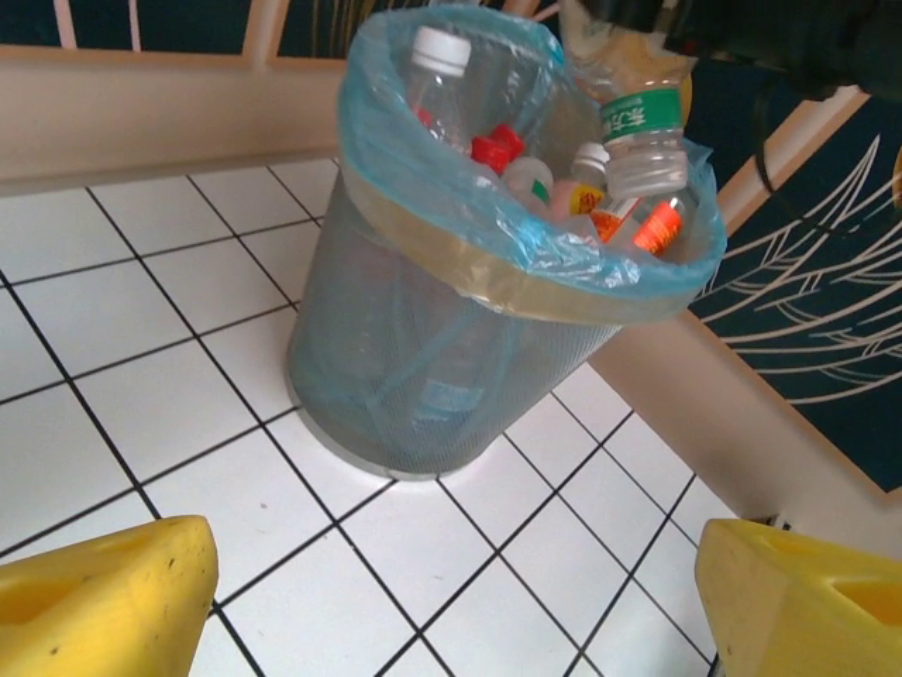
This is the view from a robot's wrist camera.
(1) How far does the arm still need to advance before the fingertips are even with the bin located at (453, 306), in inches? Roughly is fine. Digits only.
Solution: 9
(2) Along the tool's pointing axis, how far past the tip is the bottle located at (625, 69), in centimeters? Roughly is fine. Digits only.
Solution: 24
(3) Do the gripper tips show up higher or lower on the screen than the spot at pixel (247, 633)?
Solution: higher
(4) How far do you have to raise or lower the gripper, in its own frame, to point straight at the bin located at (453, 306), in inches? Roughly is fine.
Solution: down 2
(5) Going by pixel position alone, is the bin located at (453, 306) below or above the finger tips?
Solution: above
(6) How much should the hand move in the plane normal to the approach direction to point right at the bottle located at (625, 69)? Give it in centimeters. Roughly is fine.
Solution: right 9, then up 7
